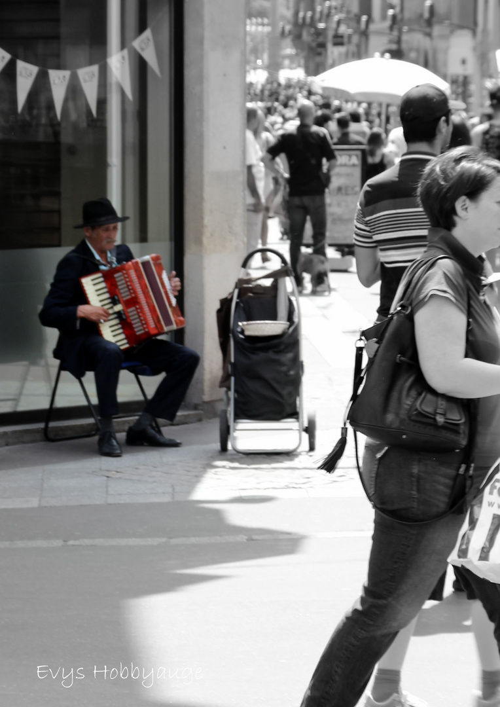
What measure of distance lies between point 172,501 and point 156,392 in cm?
228

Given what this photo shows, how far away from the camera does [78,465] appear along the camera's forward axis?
13138 millimetres

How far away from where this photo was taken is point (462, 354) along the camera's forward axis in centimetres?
554

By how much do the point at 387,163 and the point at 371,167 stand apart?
9.6 inches

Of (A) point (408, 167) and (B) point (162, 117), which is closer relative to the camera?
(A) point (408, 167)

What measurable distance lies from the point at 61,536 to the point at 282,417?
9.88 ft

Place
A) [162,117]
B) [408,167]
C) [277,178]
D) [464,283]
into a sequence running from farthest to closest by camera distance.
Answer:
1. [277,178]
2. [162,117]
3. [408,167]
4. [464,283]

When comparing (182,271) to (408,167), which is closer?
(408,167)

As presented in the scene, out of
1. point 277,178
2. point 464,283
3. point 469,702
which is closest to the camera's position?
point 464,283

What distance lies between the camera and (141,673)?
24.9 ft

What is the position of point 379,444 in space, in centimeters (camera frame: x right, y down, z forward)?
(35, 25, 597)

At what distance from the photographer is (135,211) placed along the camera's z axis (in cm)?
1559

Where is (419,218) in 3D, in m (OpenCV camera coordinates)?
(0.68, -0.54, 8.82)

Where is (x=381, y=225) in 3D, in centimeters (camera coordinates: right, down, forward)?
(53, -51, 886)

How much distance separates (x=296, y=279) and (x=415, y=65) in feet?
23.8

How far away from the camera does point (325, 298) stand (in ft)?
85.7

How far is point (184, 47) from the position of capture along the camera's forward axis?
15.2 meters

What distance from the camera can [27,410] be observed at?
1468 cm

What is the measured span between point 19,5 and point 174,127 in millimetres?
1652

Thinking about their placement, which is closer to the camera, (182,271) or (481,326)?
(481,326)

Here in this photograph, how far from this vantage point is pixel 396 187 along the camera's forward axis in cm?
880

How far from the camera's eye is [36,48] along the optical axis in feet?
47.2

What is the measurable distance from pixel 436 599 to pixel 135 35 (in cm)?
795
